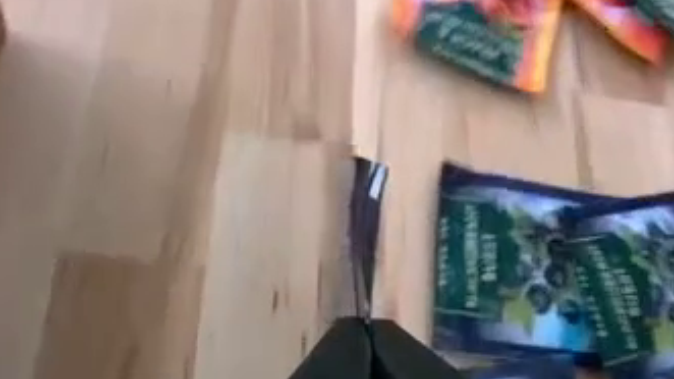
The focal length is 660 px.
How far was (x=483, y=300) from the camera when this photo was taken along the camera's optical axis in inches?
8.46

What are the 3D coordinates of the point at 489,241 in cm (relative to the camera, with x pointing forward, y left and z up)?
(22.4, -5.1, -1.8)

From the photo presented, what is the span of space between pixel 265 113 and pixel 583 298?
124 mm

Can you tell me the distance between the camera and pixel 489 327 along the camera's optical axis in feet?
0.695

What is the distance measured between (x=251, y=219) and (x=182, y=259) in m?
0.026

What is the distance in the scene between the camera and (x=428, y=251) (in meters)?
0.221

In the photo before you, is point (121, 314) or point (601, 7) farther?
point (601, 7)

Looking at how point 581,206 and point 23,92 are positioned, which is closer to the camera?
point 23,92

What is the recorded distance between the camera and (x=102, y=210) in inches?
7.88

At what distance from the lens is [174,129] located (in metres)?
0.217

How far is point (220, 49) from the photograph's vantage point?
0.771 feet

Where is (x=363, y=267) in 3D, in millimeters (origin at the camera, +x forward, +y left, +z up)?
(212, -8, -25)

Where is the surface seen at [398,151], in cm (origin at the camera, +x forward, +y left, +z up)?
(23.5, -2.1, 1.3)

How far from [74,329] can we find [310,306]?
70 mm

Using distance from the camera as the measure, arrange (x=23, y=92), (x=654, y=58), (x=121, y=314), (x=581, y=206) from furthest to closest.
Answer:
(x=654, y=58) > (x=581, y=206) > (x=23, y=92) > (x=121, y=314)

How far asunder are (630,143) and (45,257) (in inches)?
8.50

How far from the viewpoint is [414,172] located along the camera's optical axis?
233 millimetres

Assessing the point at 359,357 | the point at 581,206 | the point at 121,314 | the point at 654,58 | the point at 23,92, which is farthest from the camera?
the point at 654,58

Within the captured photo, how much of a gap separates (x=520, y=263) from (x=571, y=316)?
2.4 centimetres

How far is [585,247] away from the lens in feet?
0.746

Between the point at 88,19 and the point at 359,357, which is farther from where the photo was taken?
the point at 88,19

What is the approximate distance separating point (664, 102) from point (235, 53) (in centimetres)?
17.5

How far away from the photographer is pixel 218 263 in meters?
0.202
